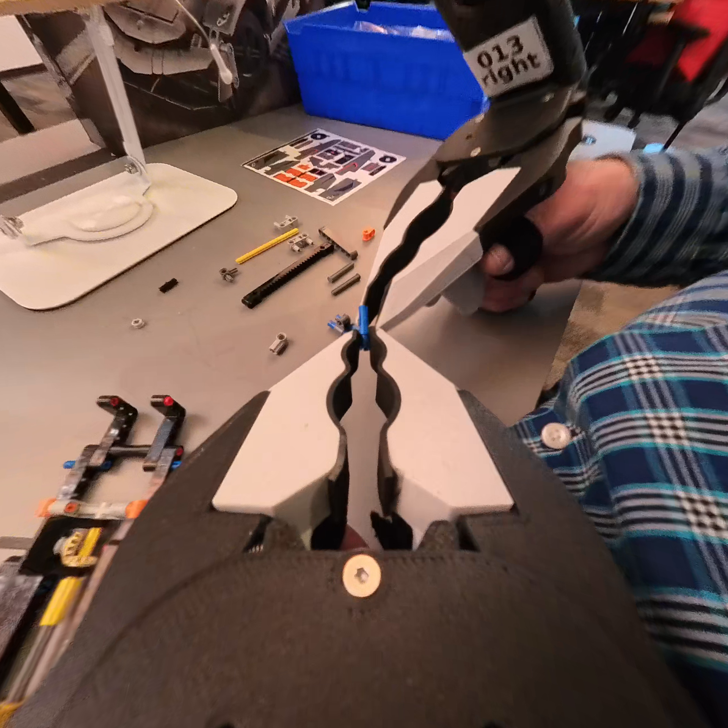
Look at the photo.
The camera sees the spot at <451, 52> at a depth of 0.361 m.
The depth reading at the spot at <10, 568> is 0.144 m.
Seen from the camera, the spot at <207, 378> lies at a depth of 0.213 m.
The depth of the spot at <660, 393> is 0.083 m.
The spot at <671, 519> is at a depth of 0.066 m.
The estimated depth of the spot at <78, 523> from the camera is 0.150 m.
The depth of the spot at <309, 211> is 0.336 m.
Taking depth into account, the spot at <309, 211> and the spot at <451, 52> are 0.260 m apart.
